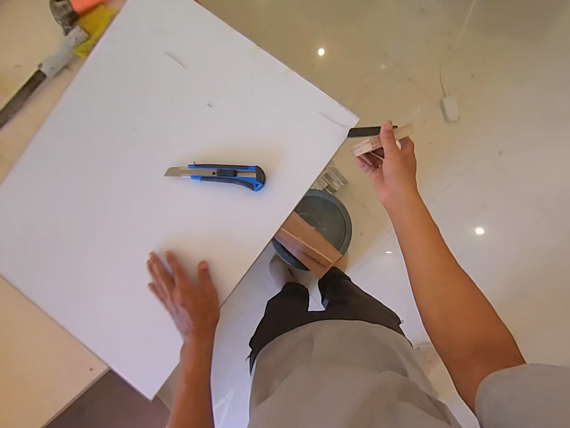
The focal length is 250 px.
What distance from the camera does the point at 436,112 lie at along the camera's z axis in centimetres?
118.9

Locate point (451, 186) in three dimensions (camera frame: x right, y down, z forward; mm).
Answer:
(879, -143, 1333)

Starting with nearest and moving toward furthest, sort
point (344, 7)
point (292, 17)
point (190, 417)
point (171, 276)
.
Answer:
point (190, 417) < point (171, 276) < point (344, 7) < point (292, 17)

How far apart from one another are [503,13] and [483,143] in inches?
23.00

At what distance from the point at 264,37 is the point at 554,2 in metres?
1.327

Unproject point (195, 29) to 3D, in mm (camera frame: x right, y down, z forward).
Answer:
(-159, -329, 451)

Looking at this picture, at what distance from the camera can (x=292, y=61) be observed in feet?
4.885

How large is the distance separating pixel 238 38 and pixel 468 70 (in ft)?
3.929

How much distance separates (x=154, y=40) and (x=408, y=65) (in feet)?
3.769

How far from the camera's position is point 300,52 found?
4.777ft

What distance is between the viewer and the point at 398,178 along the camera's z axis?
1.253 feet

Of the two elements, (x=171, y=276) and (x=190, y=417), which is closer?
(x=190, y=417)

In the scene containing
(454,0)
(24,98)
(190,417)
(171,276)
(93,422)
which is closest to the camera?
(190,417)

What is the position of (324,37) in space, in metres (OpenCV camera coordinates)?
(0.215, -0.946, 1.356)

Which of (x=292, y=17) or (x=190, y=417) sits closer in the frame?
(x=190, y=417)

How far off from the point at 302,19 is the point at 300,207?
1113 mm

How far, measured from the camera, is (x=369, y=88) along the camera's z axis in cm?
130.3

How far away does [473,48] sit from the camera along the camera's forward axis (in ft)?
3.751

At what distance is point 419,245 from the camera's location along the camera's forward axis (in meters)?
0.361

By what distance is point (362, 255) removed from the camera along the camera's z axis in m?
1.218

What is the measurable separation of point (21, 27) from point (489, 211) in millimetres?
2009

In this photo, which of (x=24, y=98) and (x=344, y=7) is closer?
(x=24, y=98)

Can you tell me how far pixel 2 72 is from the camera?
48.0 cm
